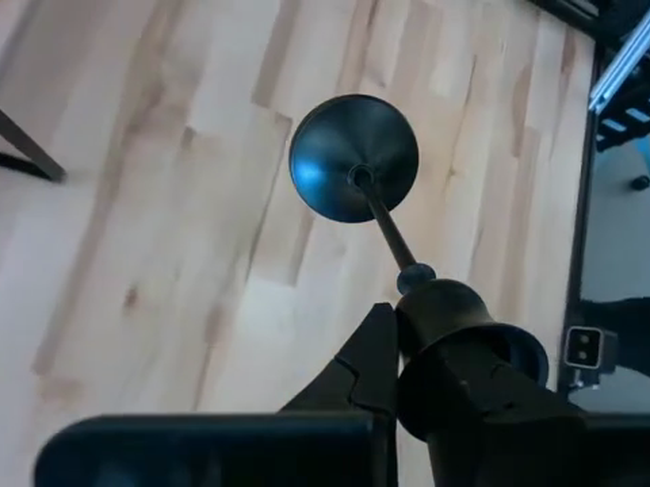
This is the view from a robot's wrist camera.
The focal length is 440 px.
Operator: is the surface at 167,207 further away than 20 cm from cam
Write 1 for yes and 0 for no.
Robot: 1
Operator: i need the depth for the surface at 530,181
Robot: The distance between the lens and the surface at 530,181 is 50.4 cm.
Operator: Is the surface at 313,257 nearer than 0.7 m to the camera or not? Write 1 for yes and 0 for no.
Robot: 1
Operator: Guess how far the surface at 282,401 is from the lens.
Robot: The surface at 282,401 appears at a camera distance of 38.7 cm.
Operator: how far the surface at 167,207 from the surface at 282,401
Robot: The 3D distance between the surface at 167,207 and the surface at 282,401 comes to 19.3 cm.
